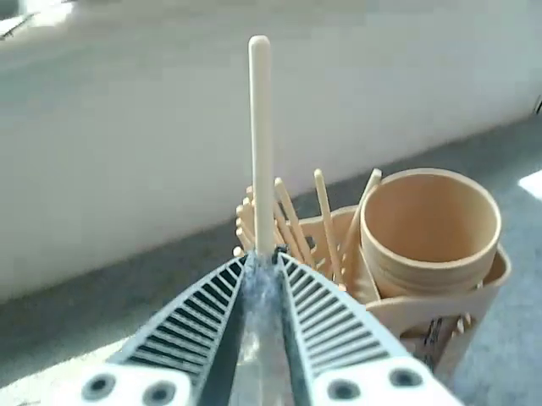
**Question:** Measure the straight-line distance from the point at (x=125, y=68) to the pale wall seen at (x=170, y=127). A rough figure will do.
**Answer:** 3 in

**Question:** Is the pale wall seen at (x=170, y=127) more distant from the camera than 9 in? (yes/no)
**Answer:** yes

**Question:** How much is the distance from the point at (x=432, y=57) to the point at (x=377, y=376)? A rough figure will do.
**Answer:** 19 in

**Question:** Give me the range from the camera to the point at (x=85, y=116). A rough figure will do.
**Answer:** 14 in

